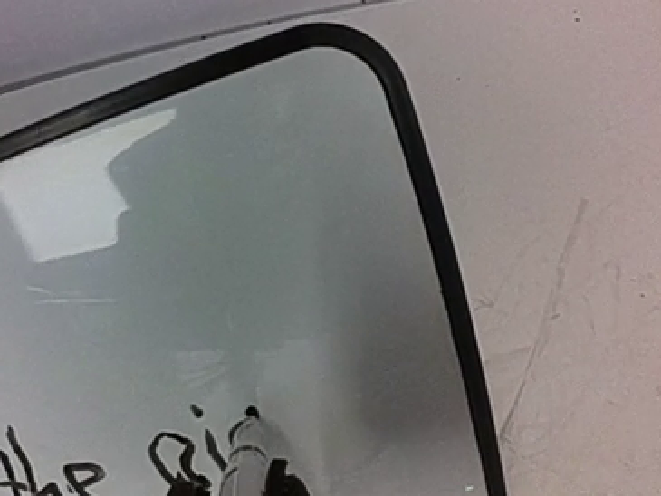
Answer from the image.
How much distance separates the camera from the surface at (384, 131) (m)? 0.145 m
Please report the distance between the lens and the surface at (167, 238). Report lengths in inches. 5.7 in
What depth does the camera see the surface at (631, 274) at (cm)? 30.6 cm
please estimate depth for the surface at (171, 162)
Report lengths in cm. 14.1 cm
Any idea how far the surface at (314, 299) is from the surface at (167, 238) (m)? 0.039 m
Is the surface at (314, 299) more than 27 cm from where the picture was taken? no
